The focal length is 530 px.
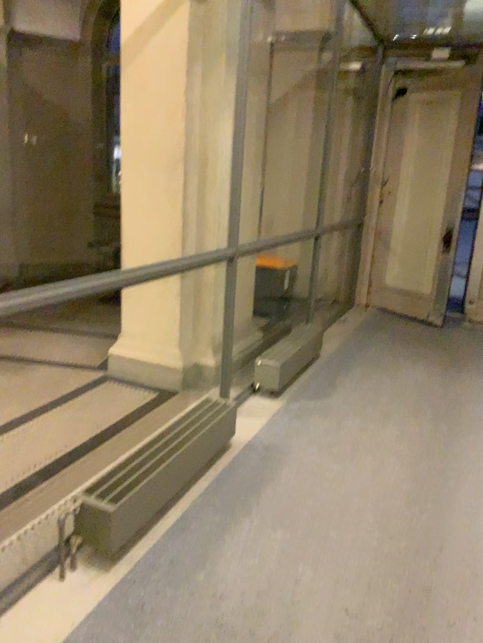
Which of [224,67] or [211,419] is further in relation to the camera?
[224,67]

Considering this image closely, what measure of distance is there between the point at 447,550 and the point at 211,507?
117 centimetres

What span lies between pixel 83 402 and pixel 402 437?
2339 mm

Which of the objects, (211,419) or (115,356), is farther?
(115,356)

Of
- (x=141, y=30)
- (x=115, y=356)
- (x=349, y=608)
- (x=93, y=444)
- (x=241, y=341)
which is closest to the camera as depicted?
(x=349, y=608)

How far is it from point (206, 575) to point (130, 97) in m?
3.11

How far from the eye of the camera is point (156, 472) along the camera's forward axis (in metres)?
2.51

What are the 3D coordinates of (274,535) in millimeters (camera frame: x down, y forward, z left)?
(1064, 2570, -162)

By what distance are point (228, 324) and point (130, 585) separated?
1.72 metres

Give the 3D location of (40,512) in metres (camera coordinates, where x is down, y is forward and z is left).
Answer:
(0.99, 2.66, 1.00)

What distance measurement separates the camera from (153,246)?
13.2ft

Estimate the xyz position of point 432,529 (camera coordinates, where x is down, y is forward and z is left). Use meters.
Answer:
(1.08, 2.68, -0.97)

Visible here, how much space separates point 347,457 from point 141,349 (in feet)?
5.87

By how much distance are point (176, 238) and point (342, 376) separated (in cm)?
197

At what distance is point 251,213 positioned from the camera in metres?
4.73

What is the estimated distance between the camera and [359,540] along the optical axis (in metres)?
2.57

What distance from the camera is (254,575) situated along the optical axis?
2293mm

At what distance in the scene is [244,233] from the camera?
15.3ft

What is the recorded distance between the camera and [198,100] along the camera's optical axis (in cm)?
378

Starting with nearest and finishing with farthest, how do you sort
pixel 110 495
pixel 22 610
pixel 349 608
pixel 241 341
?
pixel 22 610 → pixel 349 608 → pixel 110 495 → pixel 241 341

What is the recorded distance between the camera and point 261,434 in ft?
11.8

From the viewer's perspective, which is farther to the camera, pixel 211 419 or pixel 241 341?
pixel 241 341

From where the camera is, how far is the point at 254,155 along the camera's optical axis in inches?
183
